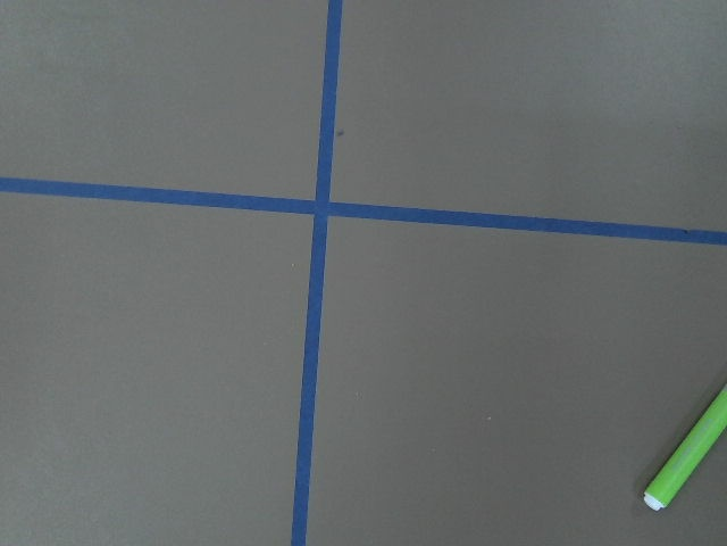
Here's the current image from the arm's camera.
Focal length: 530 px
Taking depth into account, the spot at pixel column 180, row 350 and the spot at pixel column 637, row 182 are 14 in apart.
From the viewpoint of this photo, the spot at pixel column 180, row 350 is 15 in away.
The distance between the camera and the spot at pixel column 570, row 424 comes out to 15 in.
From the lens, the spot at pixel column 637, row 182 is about 15 in away.
